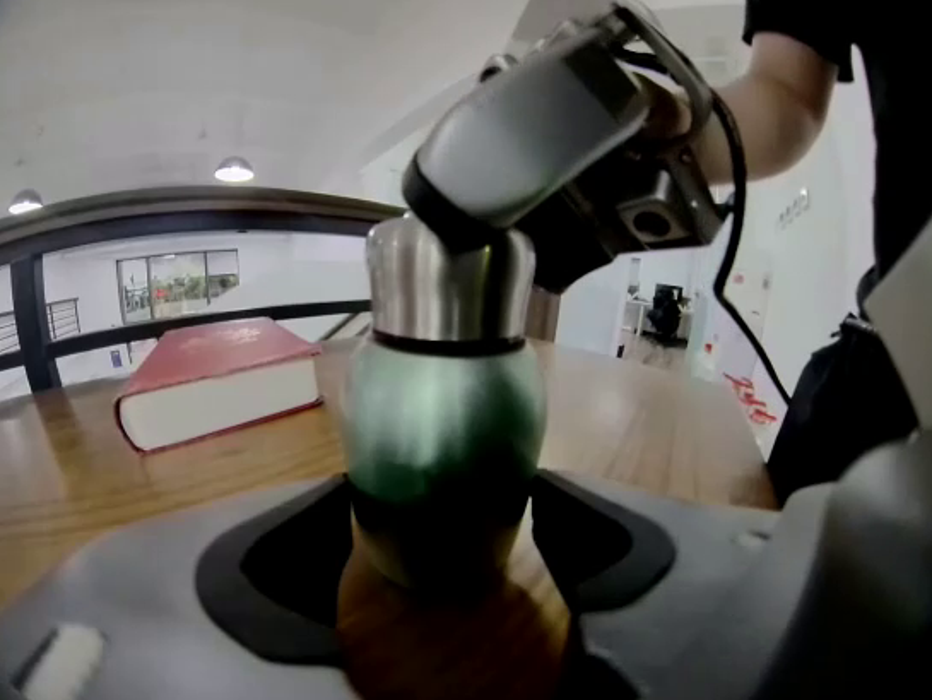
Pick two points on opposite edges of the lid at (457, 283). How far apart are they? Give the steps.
True span ≈ 4.7 cm
Edges: (369, 270), (527, 294)
Span in pixels = √((527 − 369)² + (294 − 270)²) = 160 px
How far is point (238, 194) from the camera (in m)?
0.329
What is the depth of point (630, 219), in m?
0.097
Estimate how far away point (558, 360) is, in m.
0.374
